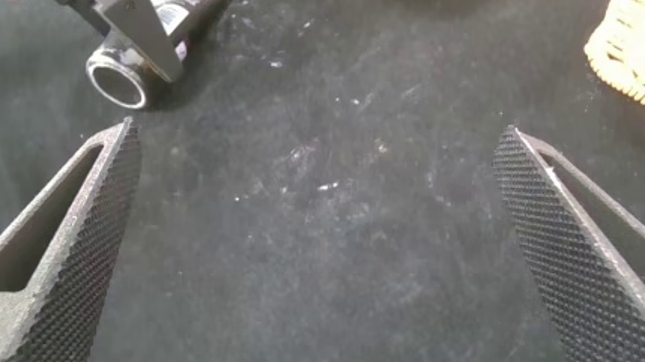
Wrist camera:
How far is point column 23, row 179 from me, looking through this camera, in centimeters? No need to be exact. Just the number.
33
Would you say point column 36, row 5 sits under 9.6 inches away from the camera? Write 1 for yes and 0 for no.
0
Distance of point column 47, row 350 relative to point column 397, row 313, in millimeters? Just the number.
176
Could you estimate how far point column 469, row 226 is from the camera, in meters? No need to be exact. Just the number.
0.25
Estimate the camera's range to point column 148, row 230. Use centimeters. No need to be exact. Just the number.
29
